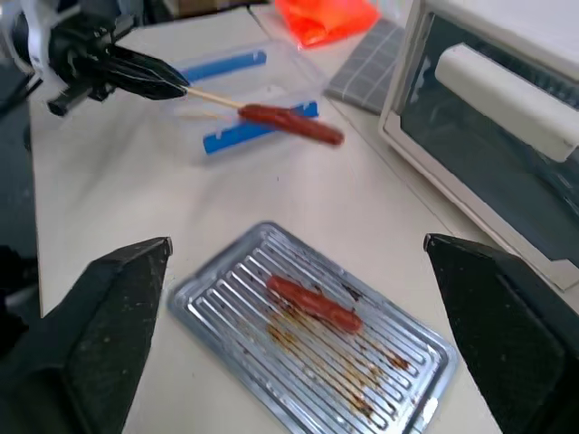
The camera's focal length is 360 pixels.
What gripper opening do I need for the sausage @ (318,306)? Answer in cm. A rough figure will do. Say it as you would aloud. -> two centimetres
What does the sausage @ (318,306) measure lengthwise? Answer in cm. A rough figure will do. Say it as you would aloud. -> nine centimetres
